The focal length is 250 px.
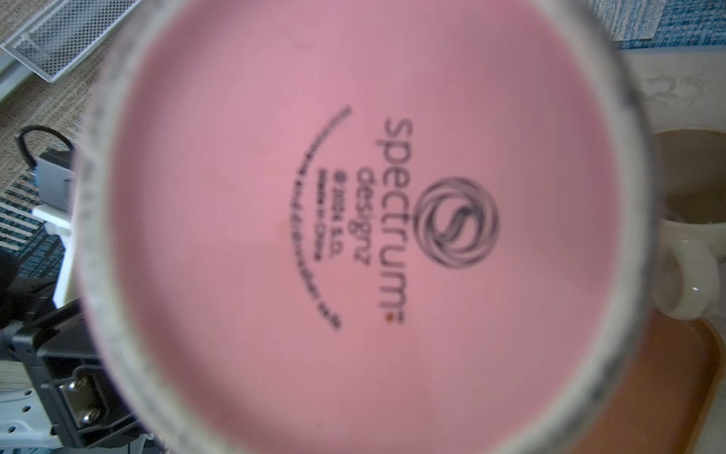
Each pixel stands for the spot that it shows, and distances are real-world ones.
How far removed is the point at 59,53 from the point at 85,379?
1.659ft

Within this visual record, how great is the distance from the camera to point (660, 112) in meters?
0.29

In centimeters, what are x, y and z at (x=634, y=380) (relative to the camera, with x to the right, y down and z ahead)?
(22.2, 11.8, 20.5)

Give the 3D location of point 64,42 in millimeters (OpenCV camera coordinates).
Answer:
(-442, -255, 383)

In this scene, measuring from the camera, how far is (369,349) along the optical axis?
0.160 feet

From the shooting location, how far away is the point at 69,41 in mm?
386

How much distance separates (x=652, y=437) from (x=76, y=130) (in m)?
0.83

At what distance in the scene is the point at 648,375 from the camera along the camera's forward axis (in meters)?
0.20

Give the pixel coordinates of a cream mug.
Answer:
[691, 220]

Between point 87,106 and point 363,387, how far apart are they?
0.67 meters

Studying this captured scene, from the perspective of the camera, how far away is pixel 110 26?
41.2cm

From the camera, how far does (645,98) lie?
30.4cm

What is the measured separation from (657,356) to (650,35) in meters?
0.40

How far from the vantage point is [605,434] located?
0.20 metres

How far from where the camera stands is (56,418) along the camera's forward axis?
0.430 ft
